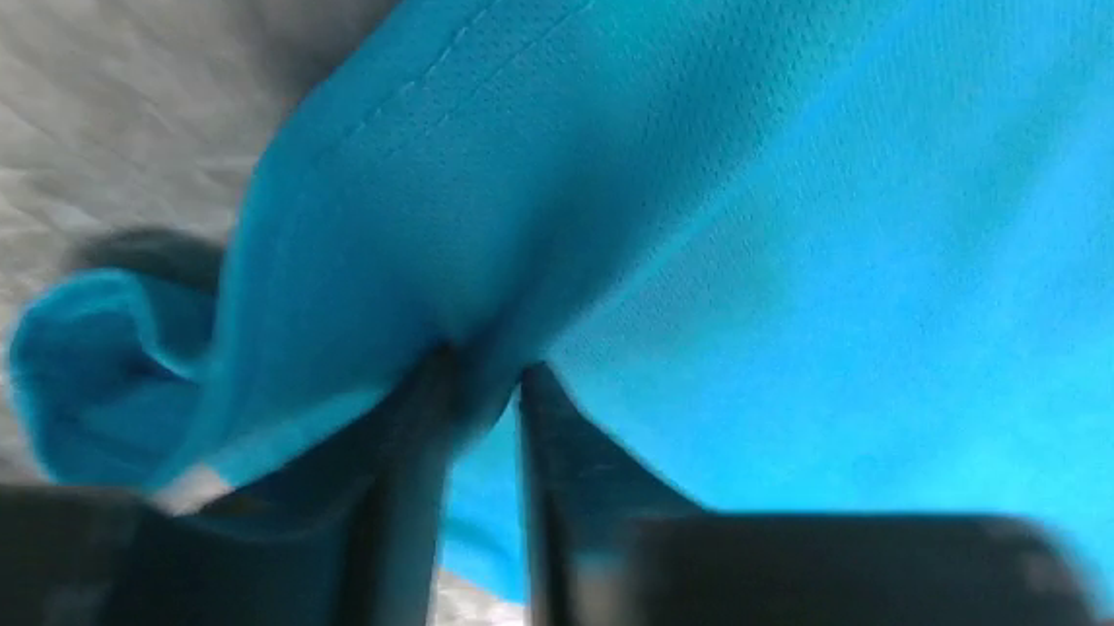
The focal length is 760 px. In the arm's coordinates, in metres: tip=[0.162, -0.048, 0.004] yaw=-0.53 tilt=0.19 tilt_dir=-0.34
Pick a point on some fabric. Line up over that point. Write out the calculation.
Fabric: at (745, 131)
Spot straight below the gripper: (482, 363)
Gap right in the image ≈ 0.040 m
Gap up in the image ≈ 0.055 m
Image right, in the arm's axes = (cos(yaw), sin(yaw)) = (cos(-0.53), sin(-0.53)) = (0.863, -0.506)
Image up, in the arm's axes = (-sin(yaw), cos(yaw)) = (0.506, 0.863)
Move = gap right × image right + gap up × image up = 0.040 × (0.863, -0.506) + 0.055 × (0.506, 0.863) = (0.062, 0.027) m
Target = tip + move = (0.162, -0.048) + (0.062, 0.027) = (0.224, -0.021) m
Length of the move = √(0.062² + 0.027²) = 0.068 m
Already lined up (within 0.02 m)? 0.068 ≥ 0.02, so no
